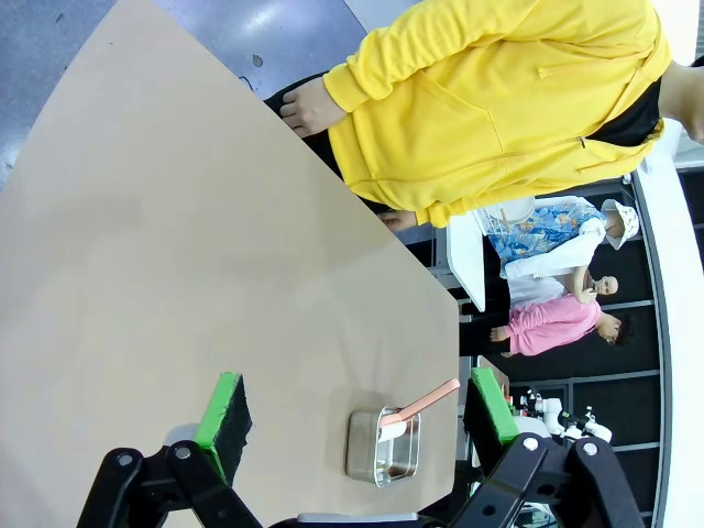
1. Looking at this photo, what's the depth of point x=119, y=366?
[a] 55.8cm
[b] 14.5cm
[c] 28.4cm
c
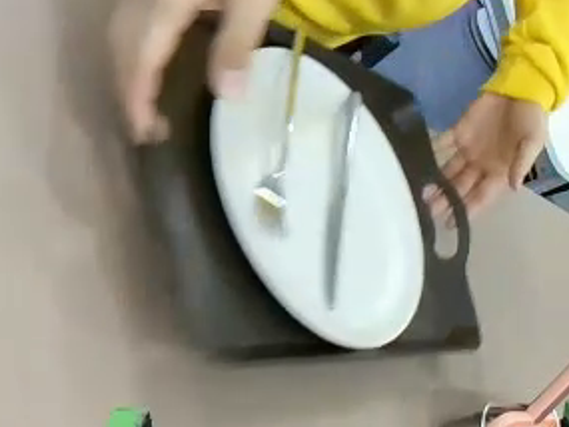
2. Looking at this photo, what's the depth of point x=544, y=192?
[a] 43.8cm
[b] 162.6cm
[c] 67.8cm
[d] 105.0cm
b
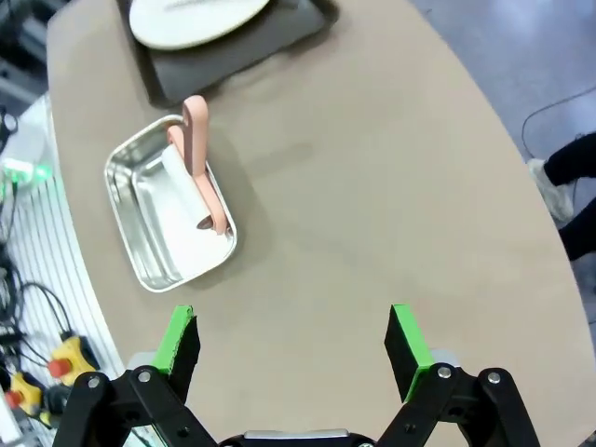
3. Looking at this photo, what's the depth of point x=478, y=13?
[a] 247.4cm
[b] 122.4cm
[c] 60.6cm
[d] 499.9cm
b
